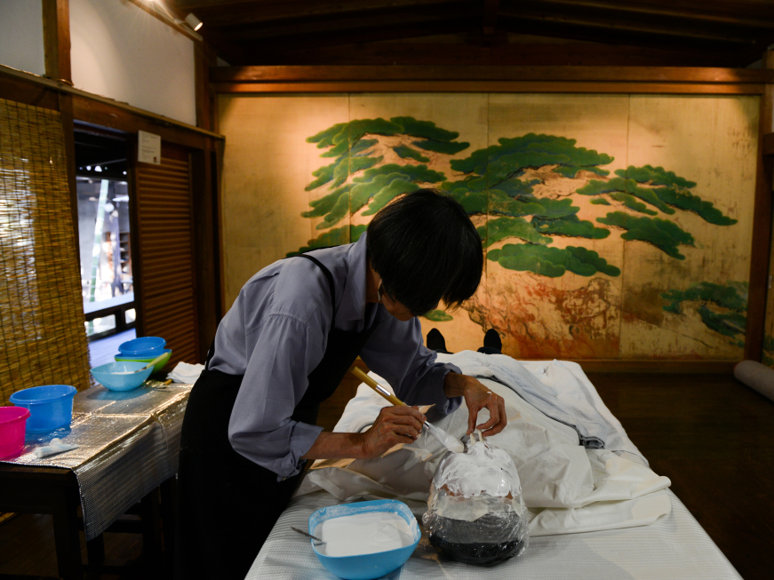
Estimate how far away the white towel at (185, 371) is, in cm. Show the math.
Opposite edges: (167, 378), (204, 366)
Real span ~ 15.4 cm
Span in the image = sqrt((204 - 167)**2 + (378 - 366)**2) = 39 px
Focal length ~ 540 px
Distance from the camera = focal length * real span / span in the image = 540 * 15.4 / 39 = 213.2 cm
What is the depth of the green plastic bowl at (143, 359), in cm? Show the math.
Opposite edges: (115, 359), (171, 352)
Real span ~ 21.9 cm
Span in the image = sqrt((171 - 115)**2 + (359 - 352)**2) = 56 px
Distance from the camera = focal length * real span / span in the image = 540 * 21.9 / 56 = 211.2 cm
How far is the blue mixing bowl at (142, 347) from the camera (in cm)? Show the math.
Opposite edges: (118, 348), (164, 345)
Real span ~ 18.4 cm
Span in the image = sqrt((164 - 118)**2 + (348 - 345)**2) = 46 px
Distance from the camera = focal length * real span / span in the image = 540 * 18.4 / 46 = 216.0 cm
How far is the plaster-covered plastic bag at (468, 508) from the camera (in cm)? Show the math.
Opposite edges: (472, 434), (472, 564)
Real span ~ 26.1 cm
Span in the image = 564 - 434 = 130 px
Distance from the camera = focal length * real span / span in the image = 540 * 26.1 / 130 = 108.4 cm
